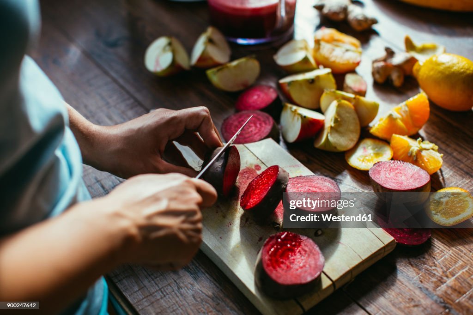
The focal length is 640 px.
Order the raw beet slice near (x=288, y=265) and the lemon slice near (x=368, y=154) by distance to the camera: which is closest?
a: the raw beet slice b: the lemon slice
a

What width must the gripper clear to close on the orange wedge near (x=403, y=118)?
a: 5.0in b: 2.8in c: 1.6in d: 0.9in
c

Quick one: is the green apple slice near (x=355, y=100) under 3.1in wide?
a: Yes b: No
a

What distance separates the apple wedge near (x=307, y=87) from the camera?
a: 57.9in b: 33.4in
b

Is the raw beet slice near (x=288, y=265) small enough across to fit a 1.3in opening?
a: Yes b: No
b

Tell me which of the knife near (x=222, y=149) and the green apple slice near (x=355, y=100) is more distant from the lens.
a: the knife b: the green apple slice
b

